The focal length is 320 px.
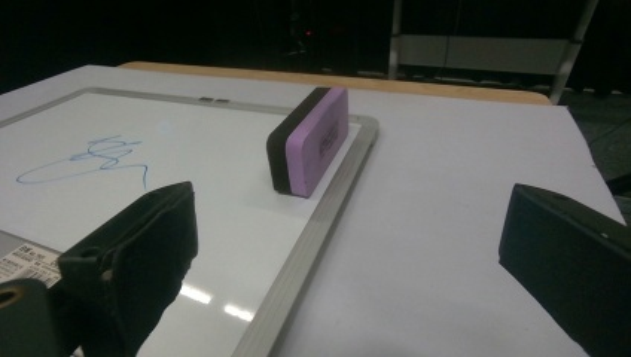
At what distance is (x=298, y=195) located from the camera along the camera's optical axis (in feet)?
0.83

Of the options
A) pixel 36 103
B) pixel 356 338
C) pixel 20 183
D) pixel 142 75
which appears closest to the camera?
pixel 356 338

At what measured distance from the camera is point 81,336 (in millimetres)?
58

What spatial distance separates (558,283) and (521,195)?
2.2 cm

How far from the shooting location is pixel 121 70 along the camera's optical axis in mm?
592

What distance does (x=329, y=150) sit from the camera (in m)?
0.28

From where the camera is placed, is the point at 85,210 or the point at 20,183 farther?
the point at 20,183

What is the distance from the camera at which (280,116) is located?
36.9 cm

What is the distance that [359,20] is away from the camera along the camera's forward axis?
1.81 m

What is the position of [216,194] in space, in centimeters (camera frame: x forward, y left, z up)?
(26.2, 8.0, -1.3)

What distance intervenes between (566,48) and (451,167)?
5.200ft

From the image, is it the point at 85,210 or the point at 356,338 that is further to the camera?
the point at 85,210

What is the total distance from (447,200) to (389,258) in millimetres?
77

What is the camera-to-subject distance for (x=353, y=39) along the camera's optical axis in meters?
1.89

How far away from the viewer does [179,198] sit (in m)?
0.08

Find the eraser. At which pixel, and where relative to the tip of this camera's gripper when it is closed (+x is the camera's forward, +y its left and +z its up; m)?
[310, 140], offset (0.119, 0.012, 0.033)

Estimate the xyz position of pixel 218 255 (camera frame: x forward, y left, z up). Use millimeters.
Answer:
(211, 63, -50)

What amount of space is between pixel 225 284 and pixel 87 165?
216 millimetres
